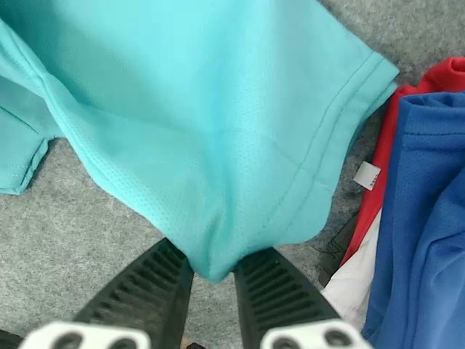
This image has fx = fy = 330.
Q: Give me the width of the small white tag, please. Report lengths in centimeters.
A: 1.2
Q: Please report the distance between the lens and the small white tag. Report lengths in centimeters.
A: 20.6
